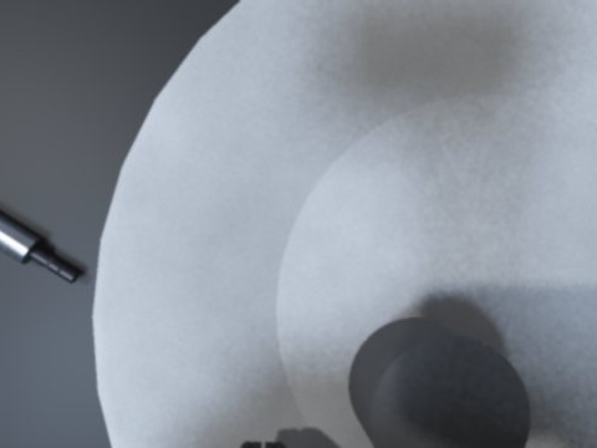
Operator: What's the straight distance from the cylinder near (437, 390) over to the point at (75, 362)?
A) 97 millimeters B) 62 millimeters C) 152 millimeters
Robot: A)
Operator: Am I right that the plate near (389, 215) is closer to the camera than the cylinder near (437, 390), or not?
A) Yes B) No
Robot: B)
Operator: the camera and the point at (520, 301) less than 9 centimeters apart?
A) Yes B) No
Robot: B)
